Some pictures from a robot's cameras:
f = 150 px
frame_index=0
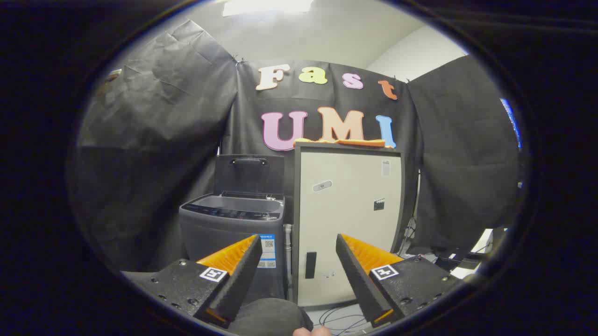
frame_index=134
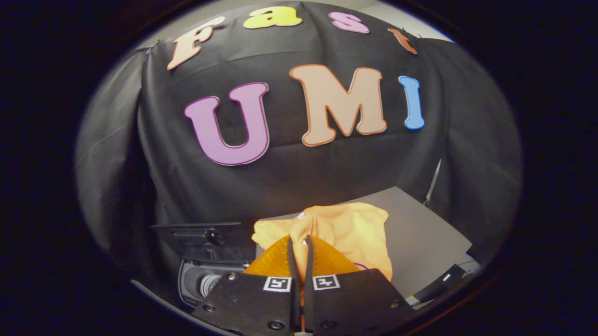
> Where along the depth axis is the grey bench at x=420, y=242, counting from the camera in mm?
199 mm
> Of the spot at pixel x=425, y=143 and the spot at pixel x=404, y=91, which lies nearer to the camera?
the spot at pixel x=404, y=91
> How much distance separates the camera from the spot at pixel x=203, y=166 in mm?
481 mm
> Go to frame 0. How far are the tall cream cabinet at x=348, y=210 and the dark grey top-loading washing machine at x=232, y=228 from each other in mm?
328 mm
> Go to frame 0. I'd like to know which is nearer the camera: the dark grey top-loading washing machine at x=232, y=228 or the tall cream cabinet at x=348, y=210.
the dark grey top-loading washing machine
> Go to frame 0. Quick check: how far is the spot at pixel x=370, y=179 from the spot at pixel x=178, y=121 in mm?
818 mm
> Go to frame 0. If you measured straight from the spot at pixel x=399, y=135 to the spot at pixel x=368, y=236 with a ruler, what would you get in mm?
1003 mm
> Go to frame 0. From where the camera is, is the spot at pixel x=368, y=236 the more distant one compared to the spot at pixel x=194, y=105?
no
